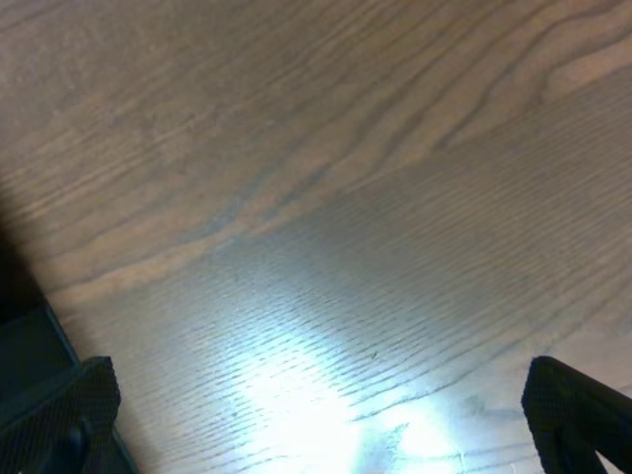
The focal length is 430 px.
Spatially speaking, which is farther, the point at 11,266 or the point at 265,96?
the point at 11,266

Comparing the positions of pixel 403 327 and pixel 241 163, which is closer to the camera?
pixel 241 163

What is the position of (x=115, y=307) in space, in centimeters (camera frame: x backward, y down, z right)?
(-31.8, 5.2, -14.9)

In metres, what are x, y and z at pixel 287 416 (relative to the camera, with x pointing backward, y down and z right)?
(-0.331, 0.139, -0.022)

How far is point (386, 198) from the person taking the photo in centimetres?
29.6

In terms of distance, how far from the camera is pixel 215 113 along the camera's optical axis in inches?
11.35

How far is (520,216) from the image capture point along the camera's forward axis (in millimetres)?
297

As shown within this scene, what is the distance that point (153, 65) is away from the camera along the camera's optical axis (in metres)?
0.283

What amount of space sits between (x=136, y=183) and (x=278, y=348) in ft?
0.515

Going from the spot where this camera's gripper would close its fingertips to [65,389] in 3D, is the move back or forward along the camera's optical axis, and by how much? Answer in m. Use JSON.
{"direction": "back", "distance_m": 0.017}

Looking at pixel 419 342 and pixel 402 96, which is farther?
pixel 419 342

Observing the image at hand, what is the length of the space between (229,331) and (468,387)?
0.185m

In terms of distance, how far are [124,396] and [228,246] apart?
0.487ft

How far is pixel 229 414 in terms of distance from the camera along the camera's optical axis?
332 mm

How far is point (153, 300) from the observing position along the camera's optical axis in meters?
0.316

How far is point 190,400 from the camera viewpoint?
331mm

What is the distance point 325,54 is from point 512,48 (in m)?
0.122

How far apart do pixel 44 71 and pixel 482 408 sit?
0.397 meters

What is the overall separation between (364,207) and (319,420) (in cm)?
16.9

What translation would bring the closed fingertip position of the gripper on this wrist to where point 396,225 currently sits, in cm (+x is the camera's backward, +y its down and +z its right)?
(-20.5, -4.2, 5.7)

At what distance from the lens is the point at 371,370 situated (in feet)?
1.056

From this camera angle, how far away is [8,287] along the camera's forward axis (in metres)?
0.316

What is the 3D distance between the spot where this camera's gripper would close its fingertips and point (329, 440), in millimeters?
270

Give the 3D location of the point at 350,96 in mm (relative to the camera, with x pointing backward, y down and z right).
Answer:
(-284, -93, 23)

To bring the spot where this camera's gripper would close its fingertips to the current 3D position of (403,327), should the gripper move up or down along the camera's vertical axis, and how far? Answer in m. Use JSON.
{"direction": "down", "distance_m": 0.032}
